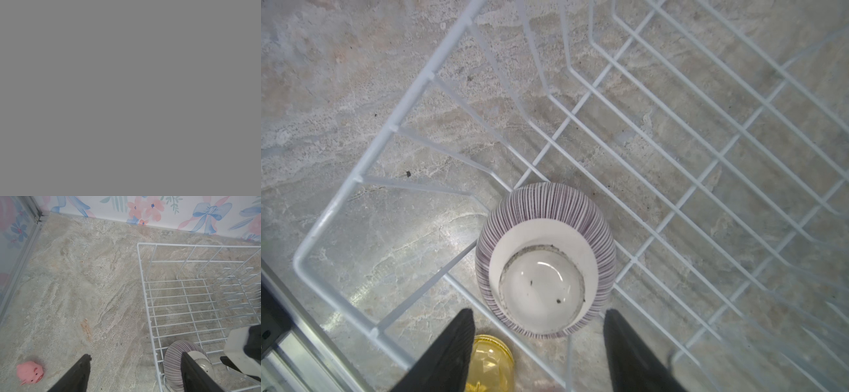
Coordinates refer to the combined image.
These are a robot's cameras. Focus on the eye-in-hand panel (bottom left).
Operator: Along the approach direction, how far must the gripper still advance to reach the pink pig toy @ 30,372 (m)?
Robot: 0.074 meters
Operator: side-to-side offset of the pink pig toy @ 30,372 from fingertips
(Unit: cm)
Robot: 20.5 centimeters left
